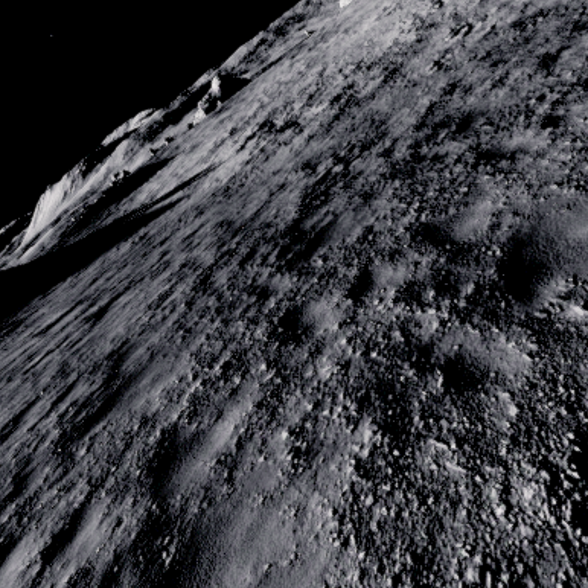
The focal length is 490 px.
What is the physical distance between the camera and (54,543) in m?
5.15

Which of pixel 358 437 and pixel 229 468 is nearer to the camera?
pixel 358 437

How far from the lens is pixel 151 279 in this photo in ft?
42.4

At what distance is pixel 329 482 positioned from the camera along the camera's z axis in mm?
3909

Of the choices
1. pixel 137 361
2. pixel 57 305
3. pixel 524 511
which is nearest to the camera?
pixel 524 511

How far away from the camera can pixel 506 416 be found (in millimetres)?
3552

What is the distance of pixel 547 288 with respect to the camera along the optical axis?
14.4ft

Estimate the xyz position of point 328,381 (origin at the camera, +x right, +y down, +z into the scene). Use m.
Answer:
(0.31, 0.81, 4.95)

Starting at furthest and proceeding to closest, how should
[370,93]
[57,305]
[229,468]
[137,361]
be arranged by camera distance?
[370,93]
[57,305]
[137,361]
[229,468]

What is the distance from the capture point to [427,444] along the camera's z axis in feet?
12.2

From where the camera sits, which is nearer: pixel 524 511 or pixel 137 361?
pixel 524 511

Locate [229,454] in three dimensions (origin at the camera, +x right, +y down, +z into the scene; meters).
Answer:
(-0.63, 1.46, 4.83)

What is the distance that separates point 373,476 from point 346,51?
37.3 m

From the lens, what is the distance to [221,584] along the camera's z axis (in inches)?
145

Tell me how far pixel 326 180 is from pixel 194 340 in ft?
19.6

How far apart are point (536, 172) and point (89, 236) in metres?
39.3

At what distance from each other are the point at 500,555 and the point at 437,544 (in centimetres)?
35

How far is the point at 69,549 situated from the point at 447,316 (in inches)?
166

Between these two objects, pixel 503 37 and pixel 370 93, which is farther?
pixel 370 93

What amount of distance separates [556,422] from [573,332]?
0.84 m

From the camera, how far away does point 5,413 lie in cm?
966

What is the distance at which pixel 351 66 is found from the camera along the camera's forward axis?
28.1 meters

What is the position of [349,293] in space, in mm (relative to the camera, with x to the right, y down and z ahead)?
(677, -56, 6249)
